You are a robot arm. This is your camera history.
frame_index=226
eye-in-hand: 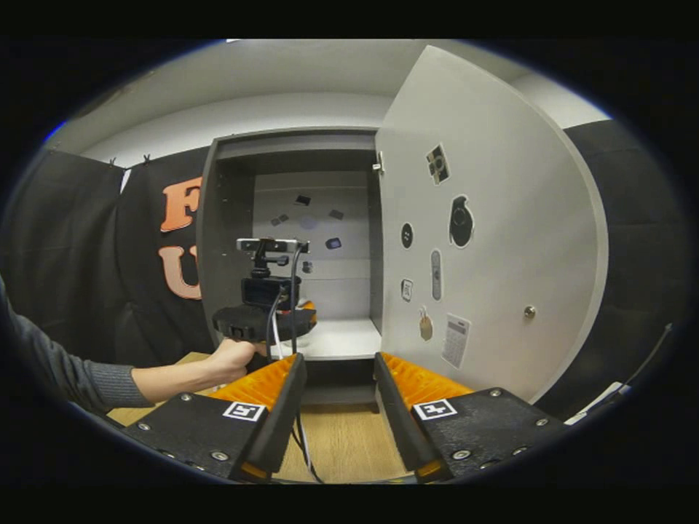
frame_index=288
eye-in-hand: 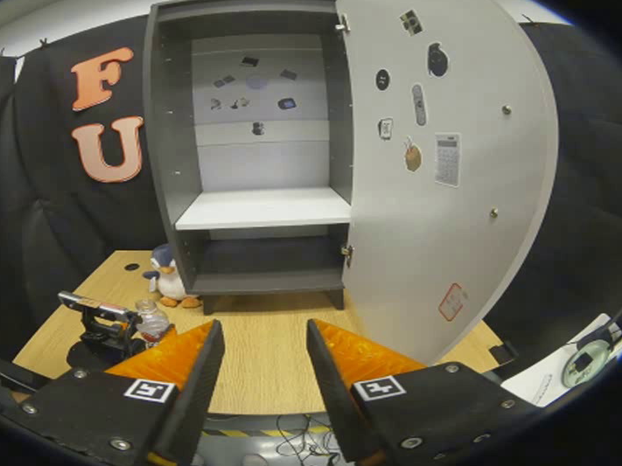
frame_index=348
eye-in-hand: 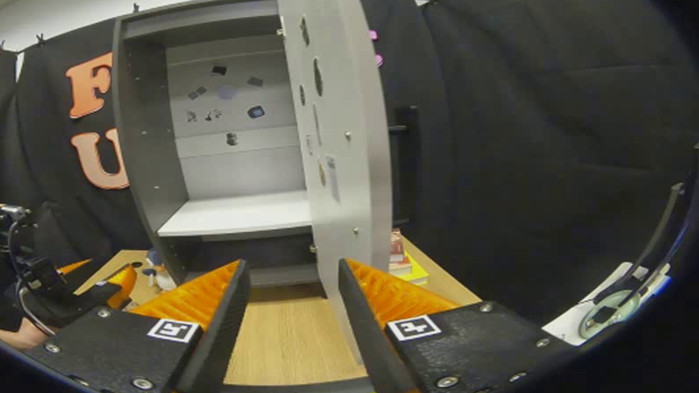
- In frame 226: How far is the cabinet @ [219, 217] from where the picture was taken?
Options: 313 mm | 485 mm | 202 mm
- 485 mm
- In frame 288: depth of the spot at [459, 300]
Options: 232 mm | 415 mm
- 232 mm
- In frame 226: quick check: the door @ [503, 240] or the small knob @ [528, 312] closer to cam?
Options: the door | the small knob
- the small knob
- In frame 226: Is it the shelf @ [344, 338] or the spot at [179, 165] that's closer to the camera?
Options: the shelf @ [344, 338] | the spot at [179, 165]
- the shelf @ [344, 338]
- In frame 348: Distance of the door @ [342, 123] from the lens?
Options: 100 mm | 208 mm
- 208 mm
